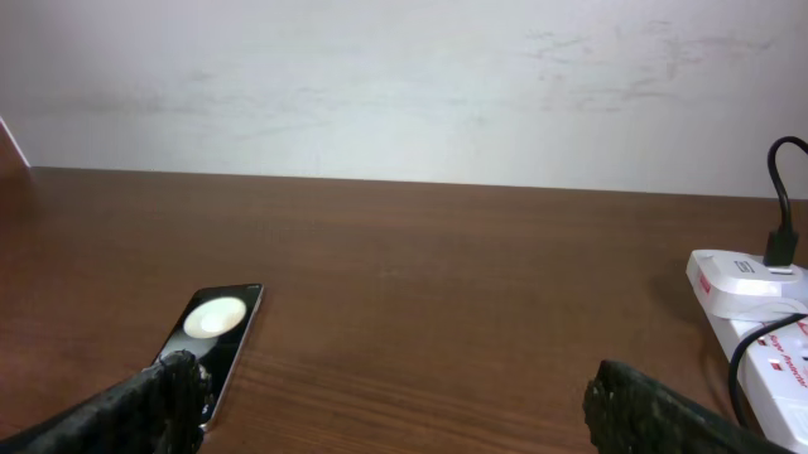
Query: fingertips—the white adapter @ 748,294 distance in mm? No need to be exact. Just the number.
Result: 318
Query: I need to center on the phone. Shift left or right?
Result: left
Query: how far ahead of the gripper tips is the phone along its axis
I need it in mm. No need to be exact. Just the number.
Result: 223
